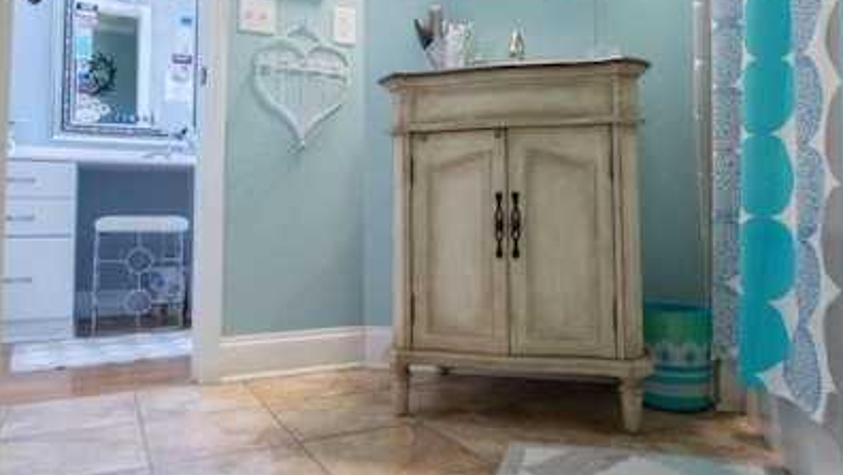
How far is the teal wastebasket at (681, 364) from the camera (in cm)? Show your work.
Edges: (677, 303), (678, 413)
Real size ≈ 28.7 cm
Size in pixels = √((678 − 677)² + (413 − 303)²) = 110 px
Focal length ≈ 630 px
Depth = focal length × real size / size in pixels = 630 × 28.7 / 110 = 164.4 cm
